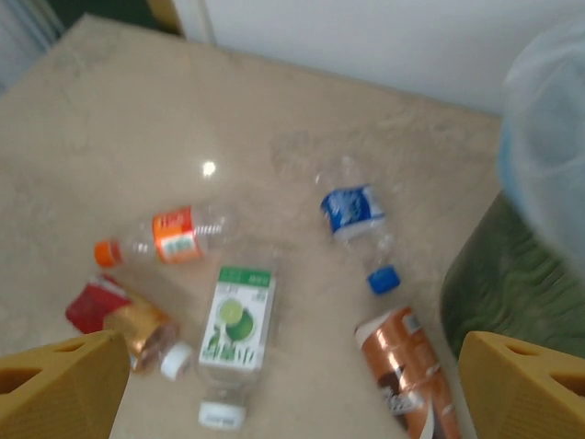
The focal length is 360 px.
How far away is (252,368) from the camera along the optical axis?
0.319m

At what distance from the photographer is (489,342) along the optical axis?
0.082m

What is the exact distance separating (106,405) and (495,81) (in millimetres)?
534

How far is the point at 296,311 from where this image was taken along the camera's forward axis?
38.2 cm

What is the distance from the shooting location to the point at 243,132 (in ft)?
1.644

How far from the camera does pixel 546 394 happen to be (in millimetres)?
63

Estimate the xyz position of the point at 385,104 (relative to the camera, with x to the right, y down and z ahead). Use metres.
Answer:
(0.131, -0.161, 0.506)

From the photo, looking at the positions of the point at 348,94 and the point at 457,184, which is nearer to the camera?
the point at 457,184

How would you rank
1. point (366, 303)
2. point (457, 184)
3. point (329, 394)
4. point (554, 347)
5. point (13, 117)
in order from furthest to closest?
1. point (13, 117)
2. point (457, 184)
3. point (366, 303)
4. point (329, 394)
5. point (554, 347)

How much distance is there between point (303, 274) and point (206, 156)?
211 millimetres

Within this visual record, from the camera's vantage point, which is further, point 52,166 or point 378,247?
point 52,166

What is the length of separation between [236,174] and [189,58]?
249 mm

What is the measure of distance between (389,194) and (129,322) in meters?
0.314

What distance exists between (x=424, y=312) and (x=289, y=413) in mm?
167

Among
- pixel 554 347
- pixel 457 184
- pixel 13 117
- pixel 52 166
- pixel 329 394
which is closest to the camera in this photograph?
pixel 554 347

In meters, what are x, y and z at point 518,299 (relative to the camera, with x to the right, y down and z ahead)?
(0.138, 0.049, 0.220)

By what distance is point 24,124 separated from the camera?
538 mm

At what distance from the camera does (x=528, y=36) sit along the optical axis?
1.320 feet

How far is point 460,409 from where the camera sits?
0.331 meters

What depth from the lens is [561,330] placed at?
190 mm

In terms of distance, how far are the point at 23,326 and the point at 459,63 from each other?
1.993ft

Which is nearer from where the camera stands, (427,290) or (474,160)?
(427,290)

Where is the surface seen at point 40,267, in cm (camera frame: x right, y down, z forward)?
(-30.1, 5.7, 42.7)
